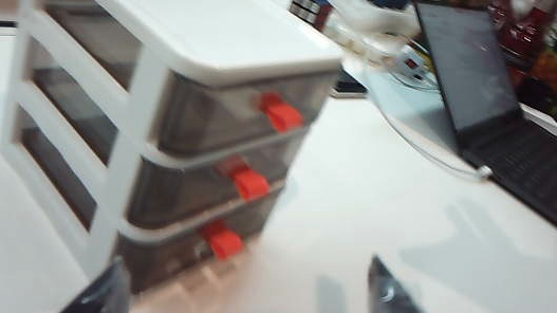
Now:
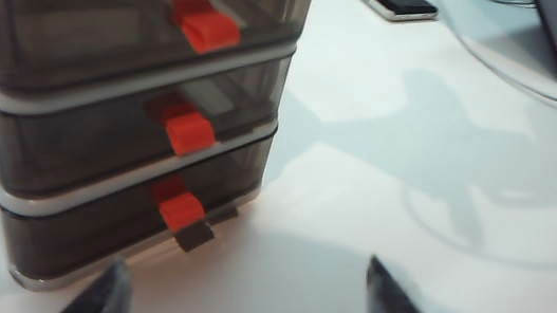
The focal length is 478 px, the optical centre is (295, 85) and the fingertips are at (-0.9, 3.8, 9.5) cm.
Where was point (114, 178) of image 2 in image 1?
[194, 217]
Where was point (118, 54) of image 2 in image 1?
[230, 130]
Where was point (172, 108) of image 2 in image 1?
[238, 167]
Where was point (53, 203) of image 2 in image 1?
[158, 233]
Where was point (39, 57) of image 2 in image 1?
[193, 131]
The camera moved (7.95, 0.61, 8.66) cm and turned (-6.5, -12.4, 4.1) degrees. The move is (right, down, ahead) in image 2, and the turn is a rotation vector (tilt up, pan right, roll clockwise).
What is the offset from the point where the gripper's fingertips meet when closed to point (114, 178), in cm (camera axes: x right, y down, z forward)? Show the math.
In image 1: (194, 217)
Lens distortion: small
With the camera's turn undone = (194, 217) rotated by (6.5, 12.4, -4.1) degrees = (307, 161)
Disparity in x = 307 - 114 = 193 px
Pixels from centre = 307 - 295 = 12 px
Depth = (focal length * move right - pixels from centre * move ahead) / disparity = (478 * 7.95 - 12 * 8.66) / 193 = (3800.1 - 103.92) / 193 = 3696.18 / 193 = 19.2 cm
Right of the camera = (x - centre x) * depth / focal length = (114 - 295) * 19.2 / 478 = -7.3 cm
Down from the camera = (y - centre y) * depth / focal length = (178 - 85) * 19.2 / 478 = 3.7 cm
From the fingertips = (right, down, depth) - fingertips = (-7.3, 3.7, 19.2) - (-0.9, 3.8, 9.5) = (-6.4, -0.1, 9.7) cm
Between the fingers? no
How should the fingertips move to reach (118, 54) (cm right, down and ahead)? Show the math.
In image 1: (230, 130)
Lens distortion: small
With the camera's turn undone = (230, 130) rotated by (6.5, 12.4, -4.1) degrees = (335, 76)
Disparity in x = 335 - 118 = 217 px
Pixels from centre = 335 - 295 = 40 px
Depth = (focal length * move right - pixels from centre * move ahead) / disparity = (478 * 7.95 - 40 * 8.66) / 217 = (3800.1 - 346.4) / 217 = 3453.7 / 217 = 15.9 cm
Right of the camera = (x - centre x) * depth / focal length = (118 - 295) * 15.9 / 478 = -5.9 cm
Down from the camera = (y - centre y) * depth / focal length = (54 - 85) * 15.9 / 478 = -1.0 cm
From the fingertips = (right, down, depth) - fingertips = (-5.9, -1.0, 15.9) - (-0.9, 3.8, 9.5) = (-5.0, -4.8, 6.4) cm
Between the fingers? no
